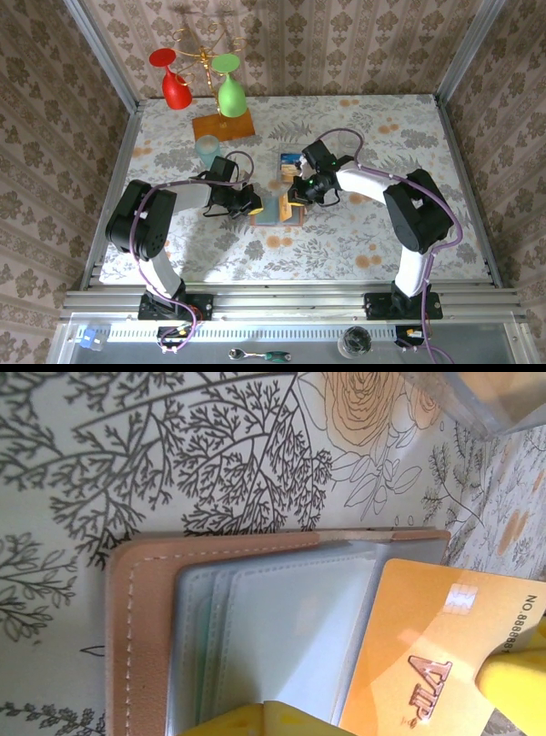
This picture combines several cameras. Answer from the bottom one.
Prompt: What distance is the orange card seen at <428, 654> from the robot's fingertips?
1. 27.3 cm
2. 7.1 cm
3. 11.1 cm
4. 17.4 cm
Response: 2

